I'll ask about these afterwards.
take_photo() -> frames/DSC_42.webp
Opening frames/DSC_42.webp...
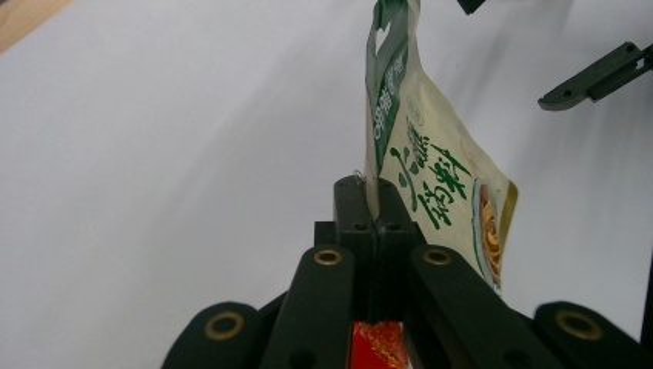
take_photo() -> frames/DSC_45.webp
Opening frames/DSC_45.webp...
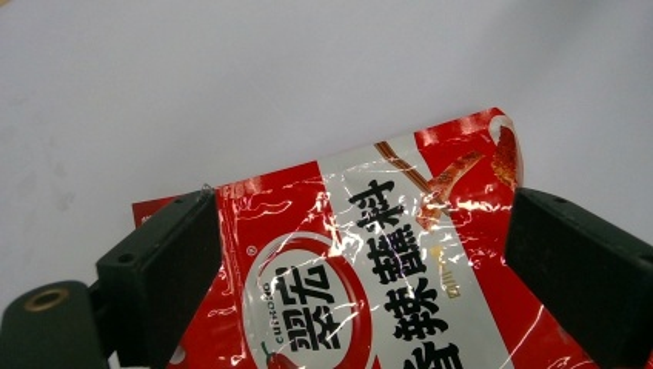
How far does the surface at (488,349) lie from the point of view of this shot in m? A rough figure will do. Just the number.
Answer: 0.15
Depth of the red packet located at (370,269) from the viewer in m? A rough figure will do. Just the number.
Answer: 0.17
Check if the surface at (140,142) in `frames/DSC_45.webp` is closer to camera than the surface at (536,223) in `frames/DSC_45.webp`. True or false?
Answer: false
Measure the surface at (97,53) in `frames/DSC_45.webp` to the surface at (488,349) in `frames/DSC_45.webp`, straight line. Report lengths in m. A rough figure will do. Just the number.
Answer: 0.31
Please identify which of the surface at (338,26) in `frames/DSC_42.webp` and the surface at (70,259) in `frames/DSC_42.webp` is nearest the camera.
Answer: surface at (70,259) in `frames/DSC_42.webp`
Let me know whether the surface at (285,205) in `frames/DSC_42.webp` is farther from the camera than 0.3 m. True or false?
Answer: false
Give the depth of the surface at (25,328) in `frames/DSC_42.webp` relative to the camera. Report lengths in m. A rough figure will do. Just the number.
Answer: 0.19
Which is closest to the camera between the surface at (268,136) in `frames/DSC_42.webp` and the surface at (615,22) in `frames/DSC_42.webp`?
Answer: surface at (268,136) in `frames/DSC_42.webp`
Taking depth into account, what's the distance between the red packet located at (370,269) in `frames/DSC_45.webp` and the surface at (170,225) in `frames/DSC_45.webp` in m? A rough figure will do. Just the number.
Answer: 0.12
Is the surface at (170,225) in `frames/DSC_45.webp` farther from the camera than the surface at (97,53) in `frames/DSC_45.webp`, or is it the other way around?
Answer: surface at (97,53) in `frames/DSC_45.webp`
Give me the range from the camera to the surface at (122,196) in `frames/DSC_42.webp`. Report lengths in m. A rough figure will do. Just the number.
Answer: 0.22
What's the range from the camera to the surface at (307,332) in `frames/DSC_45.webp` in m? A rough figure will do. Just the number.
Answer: 0.17
